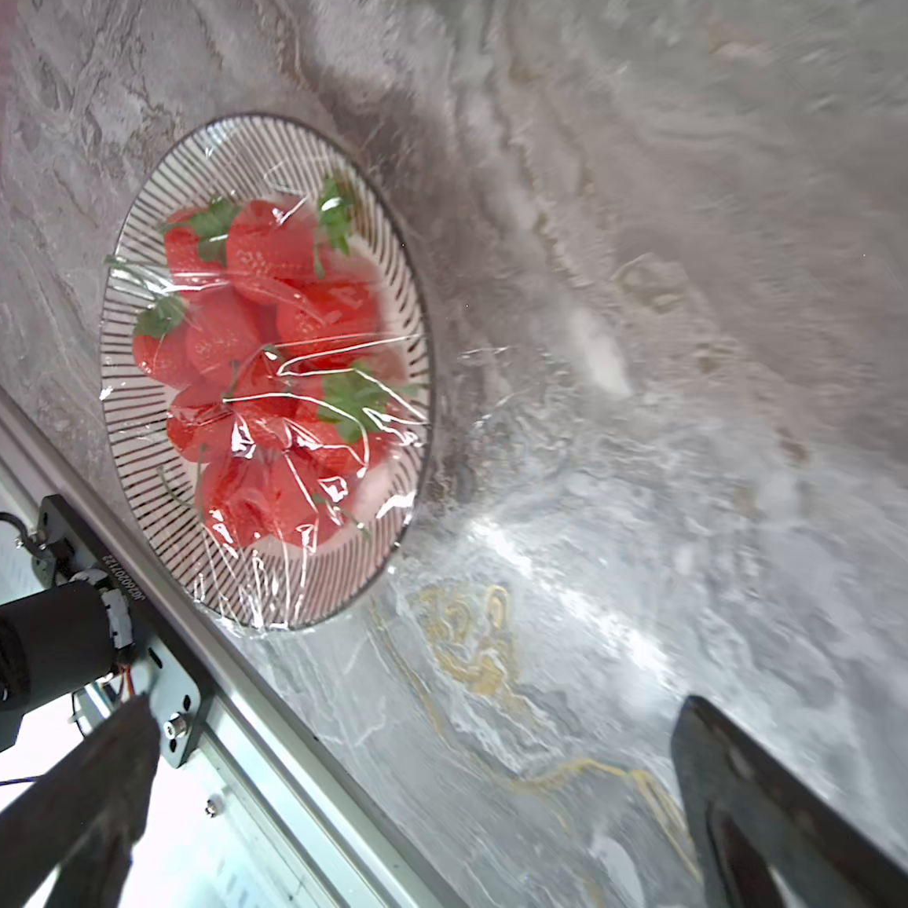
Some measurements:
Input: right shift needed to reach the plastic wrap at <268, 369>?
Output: No.
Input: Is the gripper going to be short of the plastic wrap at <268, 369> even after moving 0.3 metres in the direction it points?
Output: No.
